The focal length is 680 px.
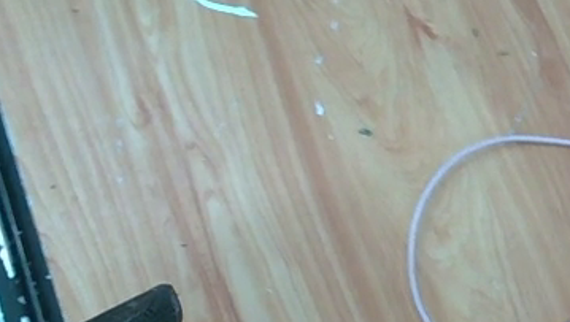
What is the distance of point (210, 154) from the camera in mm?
330

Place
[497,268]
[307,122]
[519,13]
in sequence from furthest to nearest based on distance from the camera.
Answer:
[519,13], [307,122], [497,268]

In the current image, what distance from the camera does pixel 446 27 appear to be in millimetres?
355

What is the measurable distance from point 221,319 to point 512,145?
16.5 centimetres

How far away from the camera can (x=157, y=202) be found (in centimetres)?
32.3

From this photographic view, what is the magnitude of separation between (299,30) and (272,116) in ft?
0.16

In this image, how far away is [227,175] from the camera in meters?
0.33

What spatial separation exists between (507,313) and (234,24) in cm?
19.4

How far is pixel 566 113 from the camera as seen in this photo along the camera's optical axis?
0.34 meters

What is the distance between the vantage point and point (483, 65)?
1.142ft

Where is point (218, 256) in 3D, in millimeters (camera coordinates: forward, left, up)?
(315, 29, -43)

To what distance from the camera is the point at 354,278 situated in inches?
12.28

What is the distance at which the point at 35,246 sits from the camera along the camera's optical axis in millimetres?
316

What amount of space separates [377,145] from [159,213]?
0.11 meters

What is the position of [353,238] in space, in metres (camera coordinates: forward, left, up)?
(0.318, -0.032, -0.036)

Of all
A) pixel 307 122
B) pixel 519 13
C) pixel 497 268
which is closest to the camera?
pixel 497 268

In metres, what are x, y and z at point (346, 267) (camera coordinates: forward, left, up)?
(0.314, -0.029, -0.049)

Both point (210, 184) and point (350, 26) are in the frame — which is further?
point (350, 26)

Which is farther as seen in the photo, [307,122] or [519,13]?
[519,13]

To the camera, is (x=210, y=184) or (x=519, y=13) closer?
(x=210, y=184)

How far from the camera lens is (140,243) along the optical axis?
317 mm

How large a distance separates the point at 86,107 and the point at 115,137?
0.065ft

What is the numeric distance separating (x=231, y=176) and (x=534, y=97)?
16.0 cm
